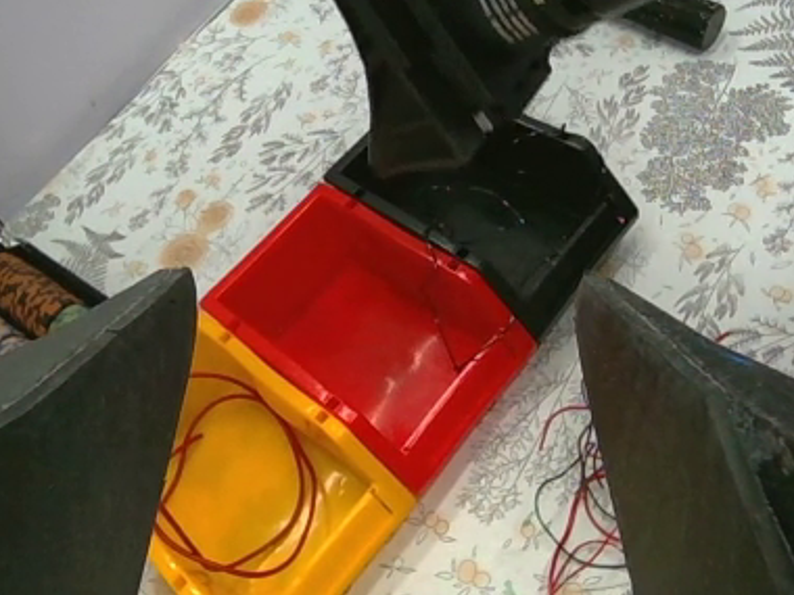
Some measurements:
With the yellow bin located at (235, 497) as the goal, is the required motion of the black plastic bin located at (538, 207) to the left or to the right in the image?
left

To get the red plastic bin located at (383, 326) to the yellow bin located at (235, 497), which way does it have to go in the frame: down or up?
down

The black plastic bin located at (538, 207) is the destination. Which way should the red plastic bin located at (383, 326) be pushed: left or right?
right

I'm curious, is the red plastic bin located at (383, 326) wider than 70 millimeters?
Yes

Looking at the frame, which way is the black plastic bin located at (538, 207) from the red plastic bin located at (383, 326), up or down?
up

